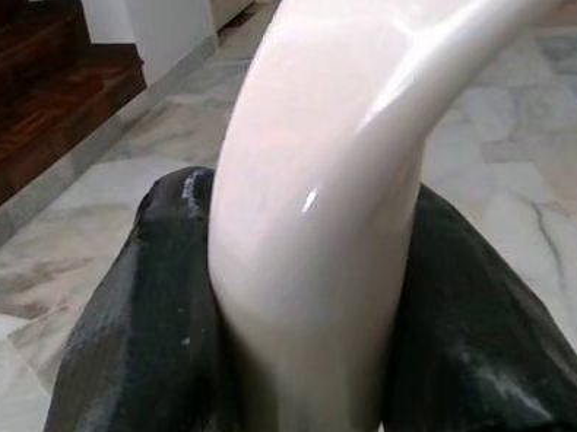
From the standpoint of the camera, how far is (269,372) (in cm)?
6.3

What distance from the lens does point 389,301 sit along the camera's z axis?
0.063 meters

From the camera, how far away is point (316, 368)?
0.063 m

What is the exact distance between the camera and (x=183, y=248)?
0.064 meters

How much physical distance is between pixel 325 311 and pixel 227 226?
0.042ft

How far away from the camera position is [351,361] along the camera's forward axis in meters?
0.064

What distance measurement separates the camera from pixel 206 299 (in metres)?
0.061

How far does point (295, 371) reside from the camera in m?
0.063

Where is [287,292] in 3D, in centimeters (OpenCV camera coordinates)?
(0.0, 0.7, 5.7)

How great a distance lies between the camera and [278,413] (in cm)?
6.7

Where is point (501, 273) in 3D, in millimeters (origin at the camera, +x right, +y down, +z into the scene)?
(23, 6, 68)

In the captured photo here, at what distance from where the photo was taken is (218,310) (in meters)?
0.062

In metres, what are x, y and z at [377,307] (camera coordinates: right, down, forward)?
(0.009, 0.009, 0.061)
